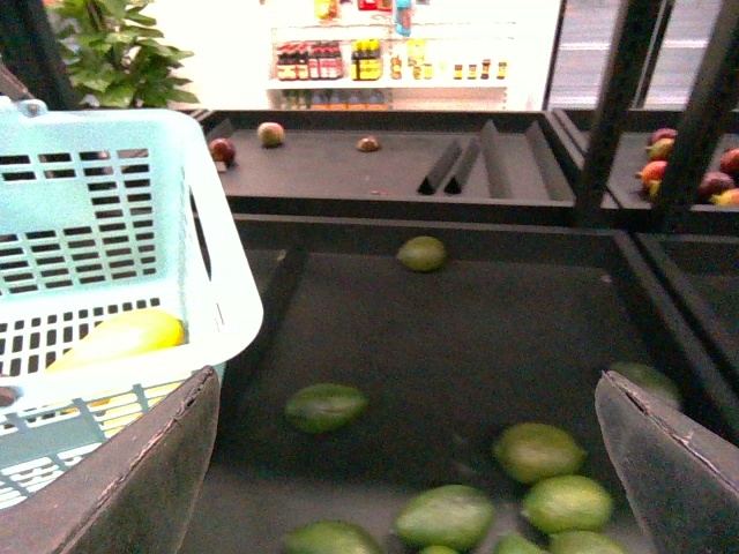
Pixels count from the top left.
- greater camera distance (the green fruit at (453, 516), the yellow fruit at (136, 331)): green fruit
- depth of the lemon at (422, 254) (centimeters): 87.6
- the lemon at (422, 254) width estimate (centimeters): 7.7
